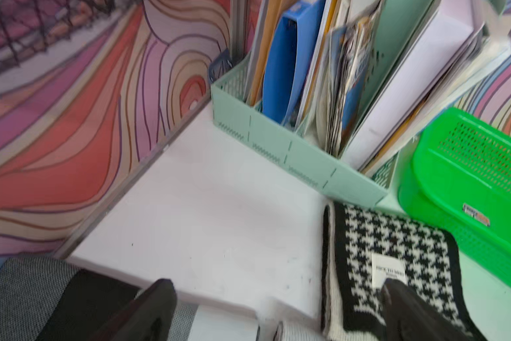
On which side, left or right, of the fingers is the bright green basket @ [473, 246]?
Right.

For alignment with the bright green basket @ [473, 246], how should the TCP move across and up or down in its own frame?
Move the gripper 321 millimeters right and 181 millimeters down.

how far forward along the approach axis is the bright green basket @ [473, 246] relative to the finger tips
Looks like 202 millimeters.

